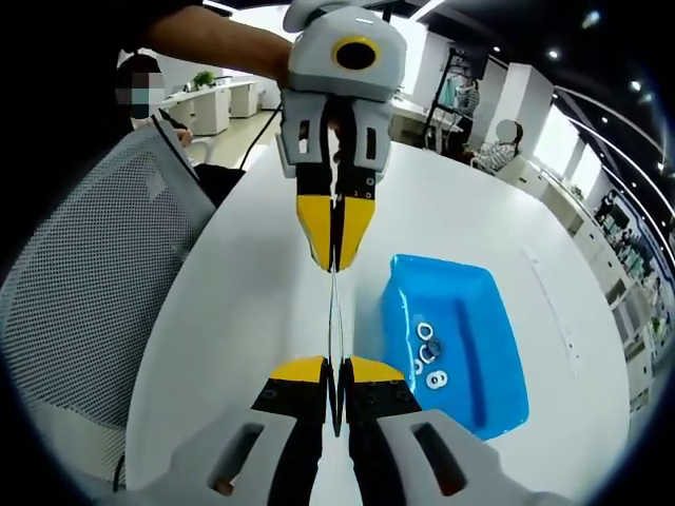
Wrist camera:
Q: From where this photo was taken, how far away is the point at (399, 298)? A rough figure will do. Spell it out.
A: Seventeen centimetres.
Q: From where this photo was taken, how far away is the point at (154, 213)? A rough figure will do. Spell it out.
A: Nineteen centimetres.
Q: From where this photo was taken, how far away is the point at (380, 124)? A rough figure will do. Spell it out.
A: Fourteen centimetres.
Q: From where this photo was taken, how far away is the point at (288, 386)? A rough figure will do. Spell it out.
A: Seven centimetres.
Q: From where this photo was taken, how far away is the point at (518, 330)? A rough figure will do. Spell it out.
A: Twenty-two centimetres.
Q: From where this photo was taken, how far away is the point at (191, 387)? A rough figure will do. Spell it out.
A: Thirteen centimetres.
